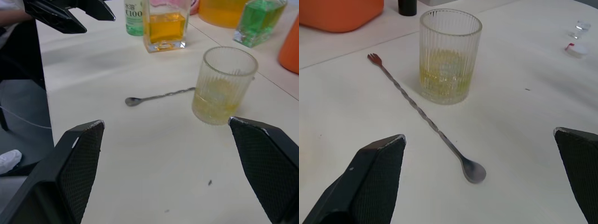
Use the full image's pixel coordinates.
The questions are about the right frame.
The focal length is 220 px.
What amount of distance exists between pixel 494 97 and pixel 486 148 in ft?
0.297

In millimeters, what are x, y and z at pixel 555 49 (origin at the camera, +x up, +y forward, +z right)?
(120, 419, 207)

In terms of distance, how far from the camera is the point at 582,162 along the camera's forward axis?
0.256 feet

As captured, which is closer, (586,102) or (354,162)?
(354,162)

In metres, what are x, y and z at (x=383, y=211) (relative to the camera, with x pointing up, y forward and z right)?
(-0.034, 0.075, -0.022)

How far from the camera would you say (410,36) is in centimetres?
40.7

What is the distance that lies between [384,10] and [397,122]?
0.315m

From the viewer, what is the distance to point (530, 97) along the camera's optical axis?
31.3cm

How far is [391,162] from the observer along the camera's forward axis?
85 mm

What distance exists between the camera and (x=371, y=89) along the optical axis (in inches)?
11.85

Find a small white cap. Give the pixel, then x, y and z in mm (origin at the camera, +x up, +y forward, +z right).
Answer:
(576, 49), at (119, 412, 245)

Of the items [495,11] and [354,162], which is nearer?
[354,162]

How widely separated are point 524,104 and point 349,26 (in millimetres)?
309

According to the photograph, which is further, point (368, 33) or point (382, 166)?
point (368, 33)

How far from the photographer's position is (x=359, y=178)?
0.065m

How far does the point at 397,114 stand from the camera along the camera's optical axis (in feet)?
0.893

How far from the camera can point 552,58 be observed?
0.395 metres

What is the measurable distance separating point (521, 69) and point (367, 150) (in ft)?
1.085
